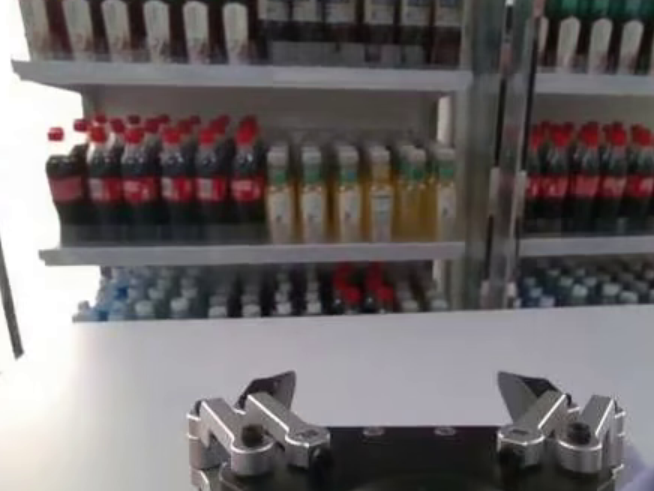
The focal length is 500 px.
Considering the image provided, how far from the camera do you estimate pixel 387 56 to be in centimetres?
102.7

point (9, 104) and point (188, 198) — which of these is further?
point (9, 104)

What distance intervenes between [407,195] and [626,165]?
510 millimetres

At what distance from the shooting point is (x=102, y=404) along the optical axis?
1.324 feet

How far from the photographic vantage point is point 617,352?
465mm

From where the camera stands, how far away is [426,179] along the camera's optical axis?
108.7 centimetres

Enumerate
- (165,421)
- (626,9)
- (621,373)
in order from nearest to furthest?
(165,421) → (621,373) → (626,9)

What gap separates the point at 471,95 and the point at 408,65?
0.493 feet

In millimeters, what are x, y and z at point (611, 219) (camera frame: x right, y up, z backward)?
(667, 61, -1106)

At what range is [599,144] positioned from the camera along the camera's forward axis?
1.077m

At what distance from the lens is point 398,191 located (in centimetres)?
108.2

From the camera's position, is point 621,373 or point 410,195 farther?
point 410,195

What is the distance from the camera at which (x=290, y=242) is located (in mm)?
1077

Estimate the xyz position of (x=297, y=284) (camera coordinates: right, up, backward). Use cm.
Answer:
(-7.1, -9.9, -127.0)

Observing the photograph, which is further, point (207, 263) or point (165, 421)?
point (207, 263)

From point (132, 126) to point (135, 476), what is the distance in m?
0.963

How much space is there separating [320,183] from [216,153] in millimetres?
219

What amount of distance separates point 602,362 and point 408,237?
26.30 inches

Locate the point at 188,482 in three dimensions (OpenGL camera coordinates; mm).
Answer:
(-89, -153, -322)

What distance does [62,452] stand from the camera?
1.155 ft

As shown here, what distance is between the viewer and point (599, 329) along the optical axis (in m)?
0.509

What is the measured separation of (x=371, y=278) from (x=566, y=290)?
48.1 centimetres

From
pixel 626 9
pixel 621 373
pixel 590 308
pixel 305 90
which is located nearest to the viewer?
pixel 621 373
